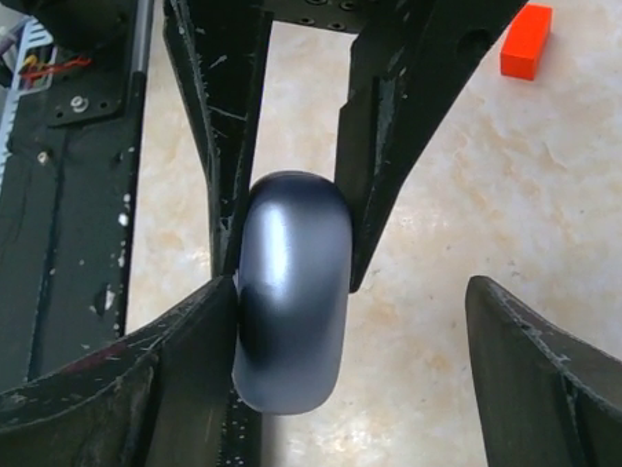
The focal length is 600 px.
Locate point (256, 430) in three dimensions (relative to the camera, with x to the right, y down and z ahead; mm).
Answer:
(-30, 112, 348)

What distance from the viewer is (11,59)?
577 millimetres

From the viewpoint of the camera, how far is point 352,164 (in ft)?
0.517

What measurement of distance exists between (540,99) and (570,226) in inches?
3.99

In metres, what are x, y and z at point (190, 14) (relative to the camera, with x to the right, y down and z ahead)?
(-0.023, -0.042, 0.115)

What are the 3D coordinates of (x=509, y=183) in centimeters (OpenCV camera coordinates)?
(13.5, -3.4, 39.1)

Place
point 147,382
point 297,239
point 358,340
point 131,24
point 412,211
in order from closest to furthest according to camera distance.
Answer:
point 147,382, point 297,239, point 358,340, point 412,211, point 131,24

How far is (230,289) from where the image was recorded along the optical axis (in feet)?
0.454

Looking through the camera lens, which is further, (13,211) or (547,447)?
(13,211)

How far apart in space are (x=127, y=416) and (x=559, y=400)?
0.057 m

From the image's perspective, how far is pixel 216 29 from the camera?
0.387 feet

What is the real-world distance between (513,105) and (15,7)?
0.388m

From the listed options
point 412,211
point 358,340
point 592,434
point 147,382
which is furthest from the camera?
point 412,211

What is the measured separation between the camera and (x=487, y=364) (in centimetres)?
12.0

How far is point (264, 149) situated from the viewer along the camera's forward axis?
1.502ft

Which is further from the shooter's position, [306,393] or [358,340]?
[358,340]

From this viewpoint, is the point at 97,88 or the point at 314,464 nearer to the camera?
the point at 314,464

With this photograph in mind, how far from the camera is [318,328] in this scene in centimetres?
14.0

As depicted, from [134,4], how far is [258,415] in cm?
39.9

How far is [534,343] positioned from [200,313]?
62 mm

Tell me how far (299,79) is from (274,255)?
0.363 m

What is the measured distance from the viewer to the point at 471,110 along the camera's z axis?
16.64 inches

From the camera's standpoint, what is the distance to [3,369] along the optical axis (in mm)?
432
